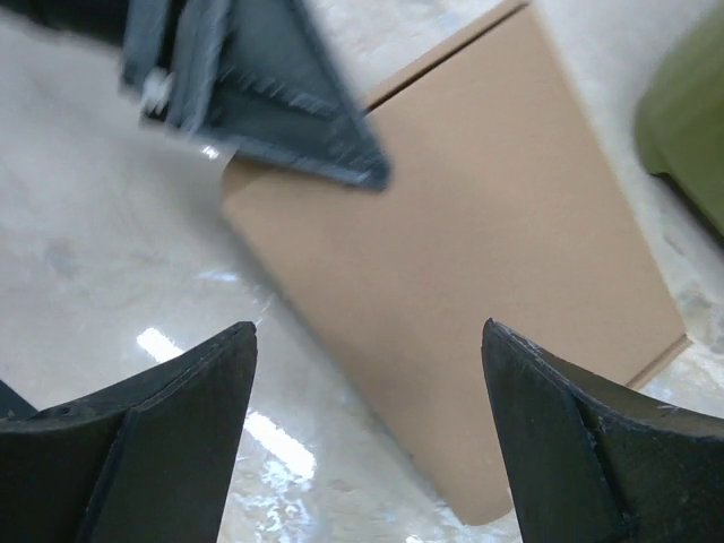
Is the separation between the box at (x=485, y=249) and the camera under 10 cm? Yes or no?
No
Is the separation between pixel (x=672, y=338) and the camera under 57 cm? Yes or no?
Yes
Is the separation between pixel (x=561, y=231) and the camera under 40 cm? Yes or no?
Yes
Is the separation between pixel (x=290, y=32) and the camera under 40 cm? Yes or no?
Yes
Is the separation between pixel (x=614, y=120) and the camera under 40 cm? Yes or no?
Yes
Is the separation between pixel (x=594, y=80) and the camera under 51 cm? Yes or no?
Yes
What depth would a depth sensor at the camera report for pixel (x=182, y=224)?
26.6 cm
